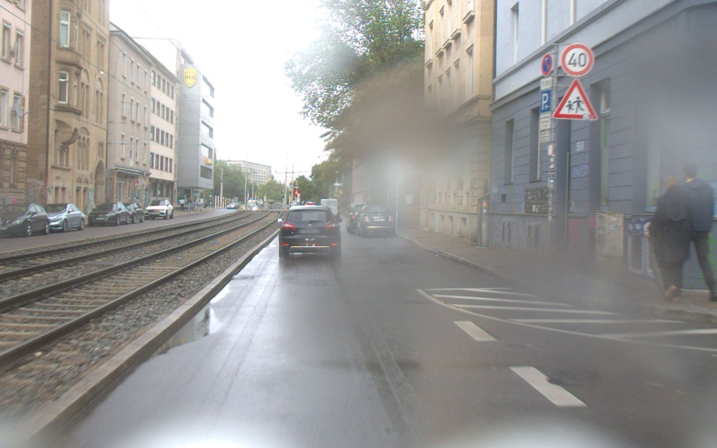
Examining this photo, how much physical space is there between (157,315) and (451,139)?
26.5 m

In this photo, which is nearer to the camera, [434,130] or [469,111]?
[469,111]

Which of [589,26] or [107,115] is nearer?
[589,26]

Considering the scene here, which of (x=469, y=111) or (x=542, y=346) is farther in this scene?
(x=469, y=111)

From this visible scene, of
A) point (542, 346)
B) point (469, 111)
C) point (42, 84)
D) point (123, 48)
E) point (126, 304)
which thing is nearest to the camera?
point (542, 346)

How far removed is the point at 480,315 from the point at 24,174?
39.2 metres

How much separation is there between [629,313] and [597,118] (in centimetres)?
470

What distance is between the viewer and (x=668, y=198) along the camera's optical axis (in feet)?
37.6

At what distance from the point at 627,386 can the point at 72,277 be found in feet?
38.9

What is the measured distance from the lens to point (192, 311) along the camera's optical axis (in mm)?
11313

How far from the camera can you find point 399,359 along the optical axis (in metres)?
8.02

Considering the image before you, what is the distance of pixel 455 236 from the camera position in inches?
1260

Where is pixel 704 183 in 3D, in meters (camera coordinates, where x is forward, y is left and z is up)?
(11.61, -5.08, 0.56)

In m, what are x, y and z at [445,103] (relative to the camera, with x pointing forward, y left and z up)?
(37.61, -4.18, 5.54)

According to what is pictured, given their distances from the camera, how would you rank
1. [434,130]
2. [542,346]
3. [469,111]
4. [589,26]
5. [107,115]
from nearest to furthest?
1. [542,346]
2. [589,26]
3. [469,111]
4. [434,130]
5. [107,115]

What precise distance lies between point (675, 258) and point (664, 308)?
2.93 ft

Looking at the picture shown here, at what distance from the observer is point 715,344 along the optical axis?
356 inches

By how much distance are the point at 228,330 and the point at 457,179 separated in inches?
1032

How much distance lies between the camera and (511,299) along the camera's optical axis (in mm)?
12976

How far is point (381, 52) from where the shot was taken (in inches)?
2148

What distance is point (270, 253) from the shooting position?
2356cm

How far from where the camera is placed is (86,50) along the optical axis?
181ft

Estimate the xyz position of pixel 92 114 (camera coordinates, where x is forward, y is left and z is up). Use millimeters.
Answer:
(57278, 19738, 7769)
